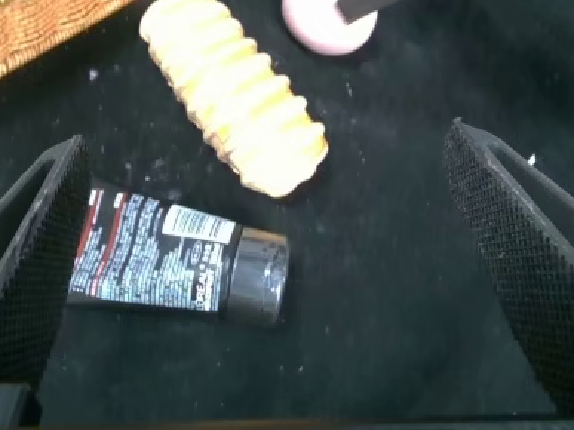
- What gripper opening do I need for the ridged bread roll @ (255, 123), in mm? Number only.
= 61
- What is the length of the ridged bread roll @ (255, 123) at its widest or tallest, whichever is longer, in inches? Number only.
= 5.7
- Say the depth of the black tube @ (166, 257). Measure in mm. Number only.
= 242
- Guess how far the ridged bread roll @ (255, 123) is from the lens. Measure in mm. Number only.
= 279
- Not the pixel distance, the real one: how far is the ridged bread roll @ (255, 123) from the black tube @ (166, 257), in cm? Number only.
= 9.2
